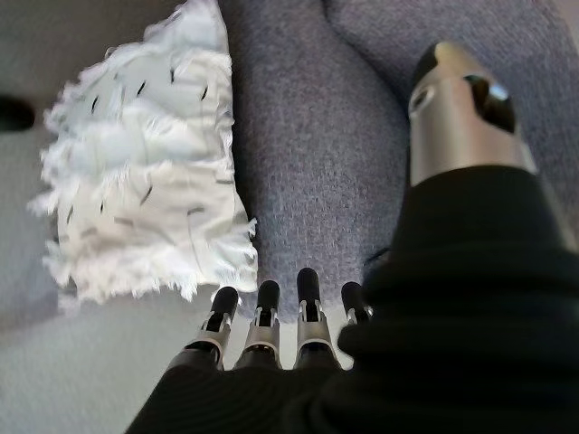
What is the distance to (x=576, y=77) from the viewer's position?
631 mm

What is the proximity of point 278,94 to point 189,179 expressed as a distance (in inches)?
7.62

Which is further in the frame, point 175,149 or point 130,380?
point 130,380

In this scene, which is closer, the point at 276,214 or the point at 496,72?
the point at 276,214

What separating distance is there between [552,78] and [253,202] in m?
0.768

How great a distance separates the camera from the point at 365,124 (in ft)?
1.908

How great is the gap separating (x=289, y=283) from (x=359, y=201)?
216mm

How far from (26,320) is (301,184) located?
0.512 metres

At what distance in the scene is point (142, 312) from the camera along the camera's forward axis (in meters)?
0.584

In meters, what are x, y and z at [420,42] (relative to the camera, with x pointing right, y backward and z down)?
(0.300, -0.638, -0.410)

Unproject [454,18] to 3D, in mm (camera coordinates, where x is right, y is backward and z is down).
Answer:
(354, -596, -437)

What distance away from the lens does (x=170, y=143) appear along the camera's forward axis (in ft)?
1.176

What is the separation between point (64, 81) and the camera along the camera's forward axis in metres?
0.576

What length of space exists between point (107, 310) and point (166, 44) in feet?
1.583

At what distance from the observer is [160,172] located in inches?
13.97

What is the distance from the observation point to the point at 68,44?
59.2 cm

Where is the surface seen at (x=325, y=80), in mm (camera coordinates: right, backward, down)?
(67, -506, -257)

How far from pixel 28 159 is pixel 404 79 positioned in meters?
0.844

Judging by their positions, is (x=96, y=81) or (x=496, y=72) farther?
(x=496, y=72)

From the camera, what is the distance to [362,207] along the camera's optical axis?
51.3cm

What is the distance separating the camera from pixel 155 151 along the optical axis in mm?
357
